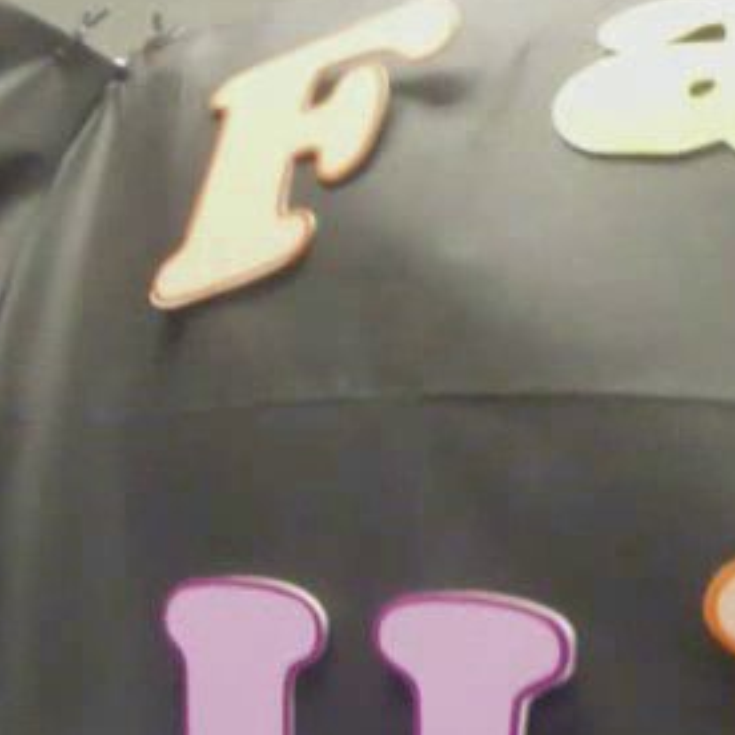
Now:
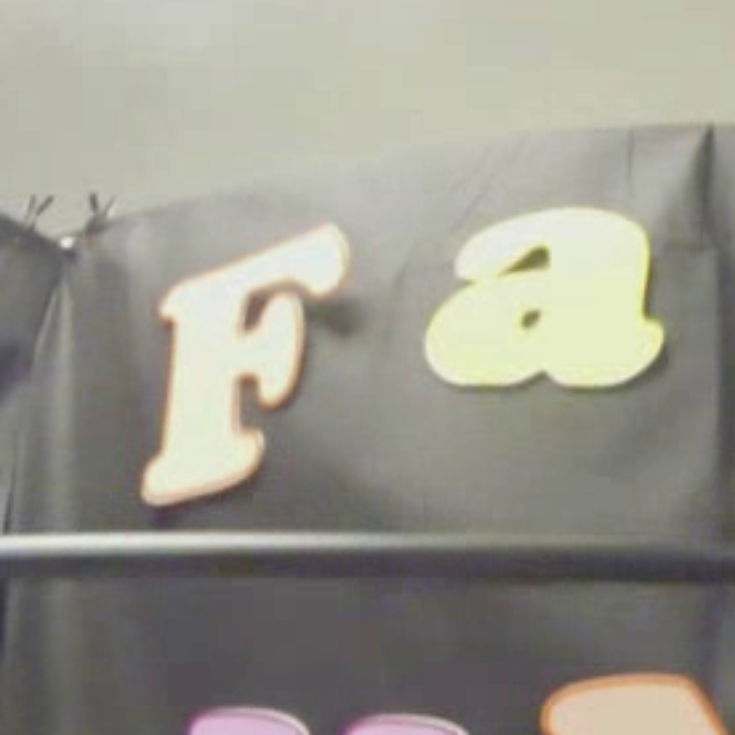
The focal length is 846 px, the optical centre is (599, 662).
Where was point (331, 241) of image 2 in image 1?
[436, 8]
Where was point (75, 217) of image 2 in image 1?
[135, 35]
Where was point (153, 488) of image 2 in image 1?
[165, 288]
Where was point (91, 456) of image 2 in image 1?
[103, 266]
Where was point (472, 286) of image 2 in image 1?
[620, 55]
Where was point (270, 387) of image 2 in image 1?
[334, 159]
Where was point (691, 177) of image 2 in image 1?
out of view
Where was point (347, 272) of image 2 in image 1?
[453, 40]
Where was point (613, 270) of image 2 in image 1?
out of view
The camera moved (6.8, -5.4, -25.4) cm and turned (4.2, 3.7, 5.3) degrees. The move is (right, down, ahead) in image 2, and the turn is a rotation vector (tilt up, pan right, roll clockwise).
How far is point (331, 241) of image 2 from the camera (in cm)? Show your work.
In image 1: (436, 8)
Lens distortion: too large to triangulate
Depth by eye ≈ 84.7 cm
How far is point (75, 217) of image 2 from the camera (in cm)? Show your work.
In image 1: (135, 35)
Lens distortion: too large to triangulate
Depth by eye ≈ 102.4 cm
